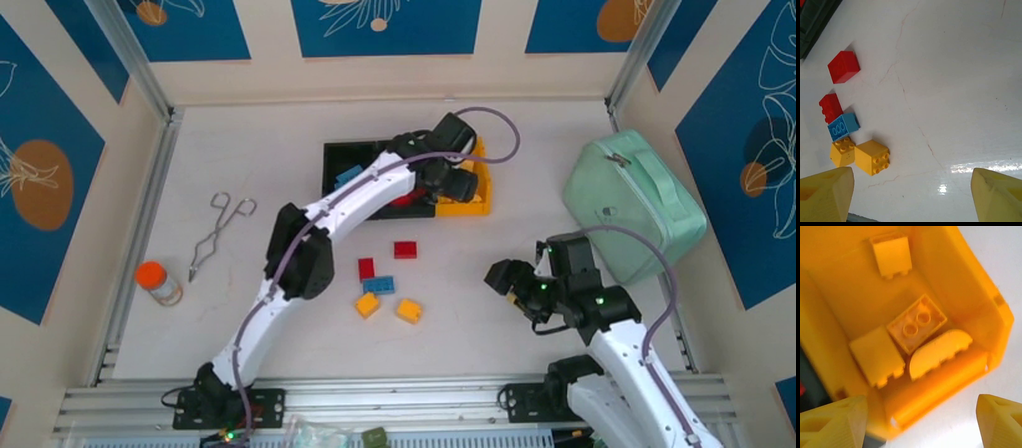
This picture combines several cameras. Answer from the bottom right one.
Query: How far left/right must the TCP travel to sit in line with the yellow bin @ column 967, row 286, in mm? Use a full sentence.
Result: To line the gripper up with the yellow bin @ column 967, row 286, it needs to move 34 mm to the right.
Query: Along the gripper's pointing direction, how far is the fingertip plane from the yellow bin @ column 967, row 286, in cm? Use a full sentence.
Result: In the gripper's forward direction, the gap from the tips to the yellow bin @ column 967, row 286 measures 6.8 cm.
